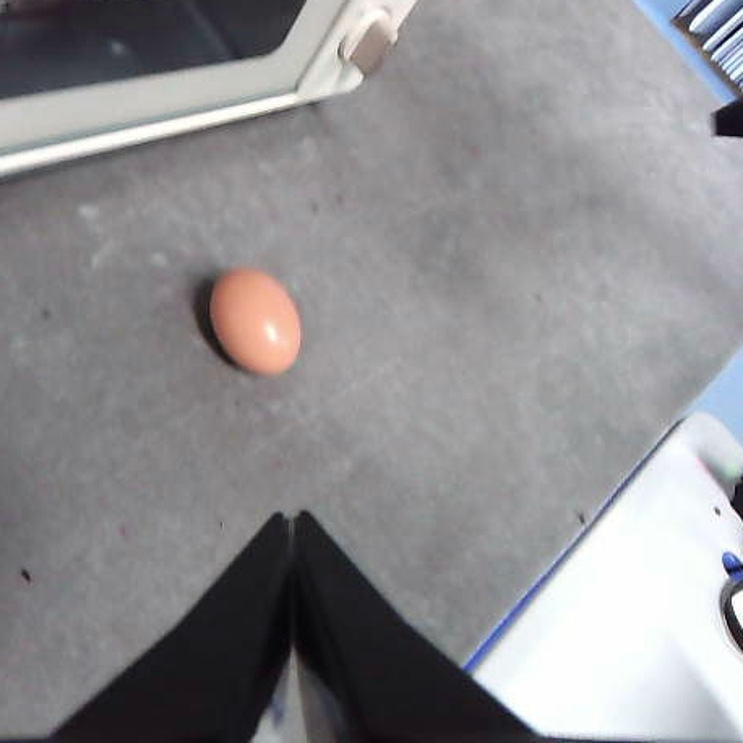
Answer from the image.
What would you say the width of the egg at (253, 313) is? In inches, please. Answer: I'd put it at 1.8 inches.
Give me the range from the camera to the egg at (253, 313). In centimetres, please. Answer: 36.8 centimetres from the camera.
